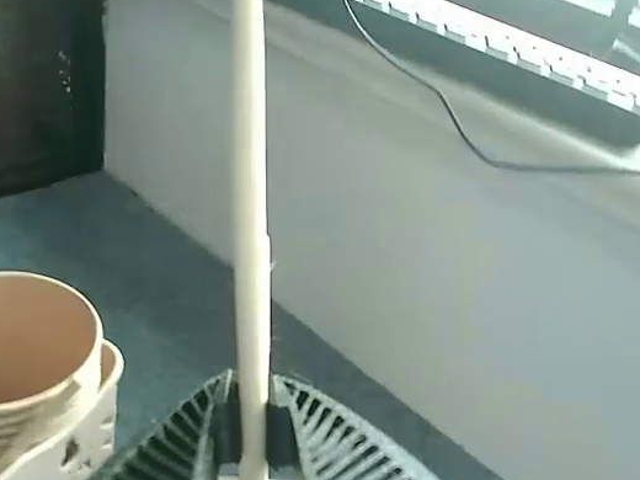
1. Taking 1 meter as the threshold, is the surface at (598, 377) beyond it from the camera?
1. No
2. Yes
1
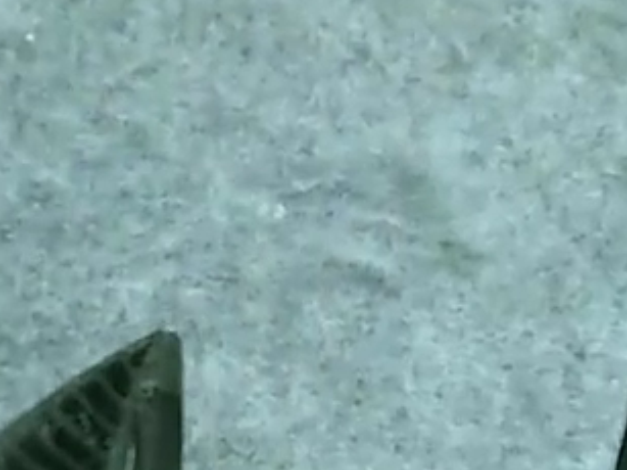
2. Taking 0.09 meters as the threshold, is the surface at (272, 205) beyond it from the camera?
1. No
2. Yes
2
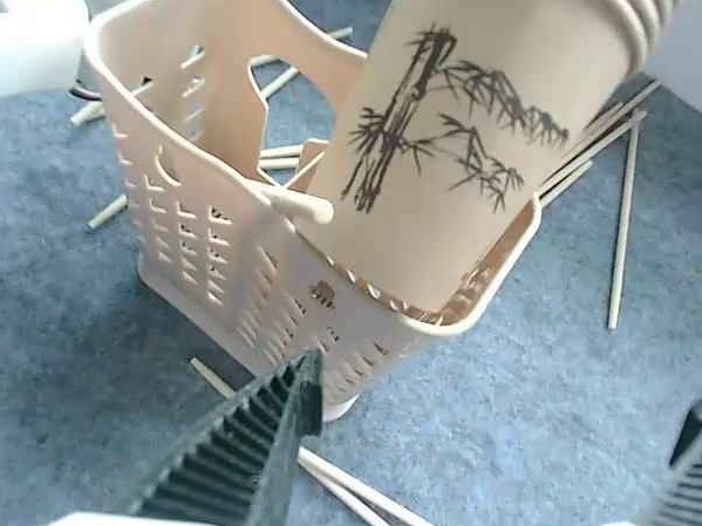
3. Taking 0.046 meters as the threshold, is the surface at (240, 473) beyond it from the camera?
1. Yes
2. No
1
